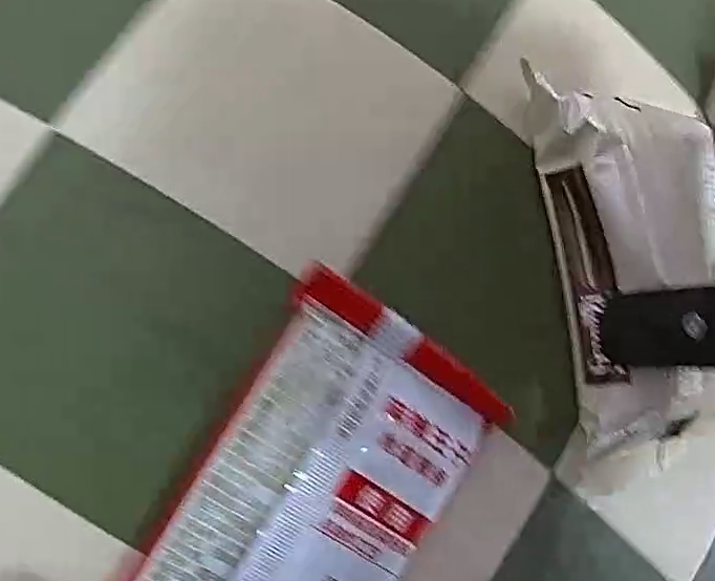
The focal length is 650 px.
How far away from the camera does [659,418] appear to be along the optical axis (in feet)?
0.516

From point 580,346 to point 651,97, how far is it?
0.345 feet

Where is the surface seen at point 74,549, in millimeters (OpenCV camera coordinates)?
(-65, 58, 128)

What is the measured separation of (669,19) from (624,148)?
0.125m

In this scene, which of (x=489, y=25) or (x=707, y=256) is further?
(x=489, y=25)

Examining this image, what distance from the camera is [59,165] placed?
0.462ft

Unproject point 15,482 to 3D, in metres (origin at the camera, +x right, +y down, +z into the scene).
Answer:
(-0.078, 0.042, 0.127)

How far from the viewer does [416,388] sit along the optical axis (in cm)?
16.0

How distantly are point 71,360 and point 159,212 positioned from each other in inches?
1.60

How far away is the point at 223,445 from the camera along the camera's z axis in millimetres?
143

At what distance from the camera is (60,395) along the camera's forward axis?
133 millimetres

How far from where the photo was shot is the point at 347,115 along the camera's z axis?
16.7 cm

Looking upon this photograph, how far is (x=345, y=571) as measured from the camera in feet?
0.482

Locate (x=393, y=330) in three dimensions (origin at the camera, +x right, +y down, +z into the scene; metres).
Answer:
(0.009, 0.010, 0.161)

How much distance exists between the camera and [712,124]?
21.8 centimetres

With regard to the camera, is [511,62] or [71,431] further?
[511,62]

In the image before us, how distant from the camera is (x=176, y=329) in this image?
0.144 metres

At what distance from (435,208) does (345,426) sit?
6.2 centimetres

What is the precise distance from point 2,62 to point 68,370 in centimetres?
8.3

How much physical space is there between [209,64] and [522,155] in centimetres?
9.0

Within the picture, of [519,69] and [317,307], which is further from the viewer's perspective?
[519,69]
